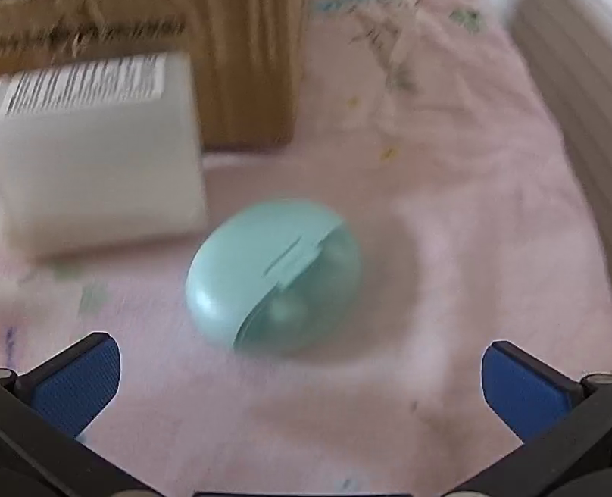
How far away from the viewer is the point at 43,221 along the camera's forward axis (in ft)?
0.582

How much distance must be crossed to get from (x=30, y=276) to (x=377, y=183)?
137 millimetres

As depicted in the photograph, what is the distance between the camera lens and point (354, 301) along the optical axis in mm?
185

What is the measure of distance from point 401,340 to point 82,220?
112 millimetres

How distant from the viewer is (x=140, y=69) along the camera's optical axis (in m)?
0.170

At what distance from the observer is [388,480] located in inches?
5.89

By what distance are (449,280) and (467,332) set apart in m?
0.021

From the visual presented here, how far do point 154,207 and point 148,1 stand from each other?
2.76 inches

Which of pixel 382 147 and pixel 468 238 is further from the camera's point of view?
pixel 382 147

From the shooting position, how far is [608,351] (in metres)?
0.174

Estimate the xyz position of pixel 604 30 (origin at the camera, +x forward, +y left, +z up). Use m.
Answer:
(0.363, -0.228, 0.162)

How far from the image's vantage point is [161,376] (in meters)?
0.171

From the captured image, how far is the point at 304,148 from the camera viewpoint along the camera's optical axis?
0.759ft

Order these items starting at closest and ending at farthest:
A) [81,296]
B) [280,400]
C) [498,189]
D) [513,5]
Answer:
[280,400] < [81,296] < [498,189] < [513,5]

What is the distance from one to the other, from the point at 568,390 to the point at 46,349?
0.521ft

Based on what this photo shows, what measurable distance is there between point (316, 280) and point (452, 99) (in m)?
0.129

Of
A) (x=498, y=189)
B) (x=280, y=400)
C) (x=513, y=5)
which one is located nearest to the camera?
(x=280, y=400)

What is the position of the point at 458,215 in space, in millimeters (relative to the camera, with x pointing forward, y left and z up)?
(205, -57, 12)

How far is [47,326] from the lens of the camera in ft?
0.594

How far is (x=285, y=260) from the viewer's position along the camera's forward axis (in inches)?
6.82

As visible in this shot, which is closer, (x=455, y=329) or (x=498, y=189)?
(x=455, y=329)

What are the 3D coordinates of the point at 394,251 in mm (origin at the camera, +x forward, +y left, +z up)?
(197, -31, -1)

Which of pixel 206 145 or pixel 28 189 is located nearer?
pixel 28 189
